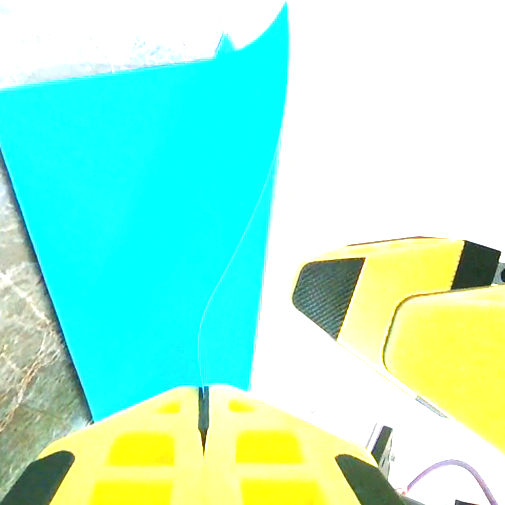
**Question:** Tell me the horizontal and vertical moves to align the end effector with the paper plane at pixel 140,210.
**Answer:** left by 14 millimetres, up by 40 millimetres

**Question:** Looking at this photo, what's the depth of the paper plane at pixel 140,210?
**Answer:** approx. 92 millimetres

